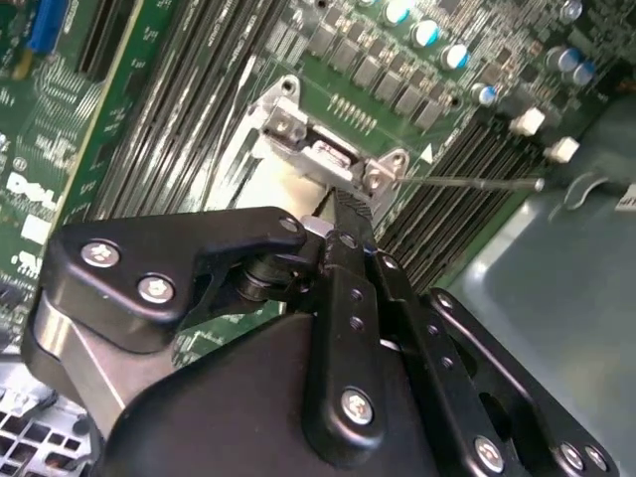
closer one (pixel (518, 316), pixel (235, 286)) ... Pixel (235, 286).
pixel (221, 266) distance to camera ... 9.7 cm.
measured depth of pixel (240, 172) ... 17.2 cm.
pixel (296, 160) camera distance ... 16.7 cm.
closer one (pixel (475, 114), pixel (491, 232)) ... Pixel (475, 114).
